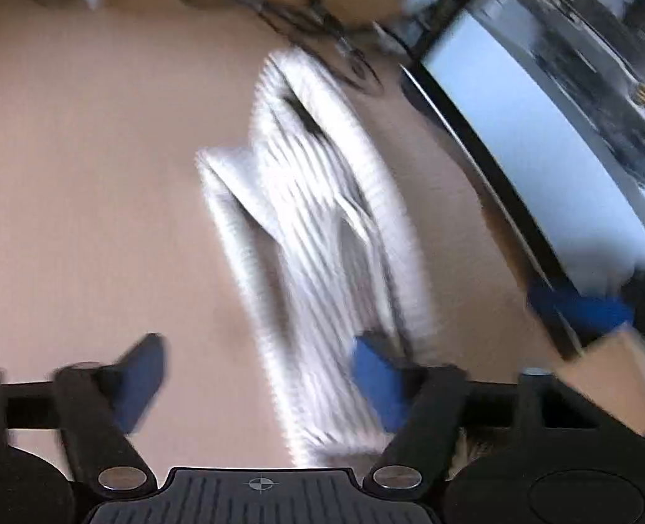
A string stretched from the wooden desk at pixel x=9, y=193 to the folded black-and-white striped garment at pixel x=320, y=224 would measure 14 cm.
A string stretched from the point at x=476, y=116 to the point at x=228, y=27 would measure 25 cm.
A string stretched from the point at x=29, y=145 to the point at x=315, y=229 would measure 15 cm.
A string stretched from the point at x=14, y=130 to the point at x=35, y=247 would measure 7 cm.
Measured from the camera, the point at x=14, y=130 is 19 cm away.
The camera depth at the wooden desk at pixel x=9, y=193 is 18 cm.
The depth of the folded black-and-white striped garment at pixel x=320, y=224 is 17 cm.
Relative to the camera, the point at x=228, y=27 sits at a depth of 36 cm.
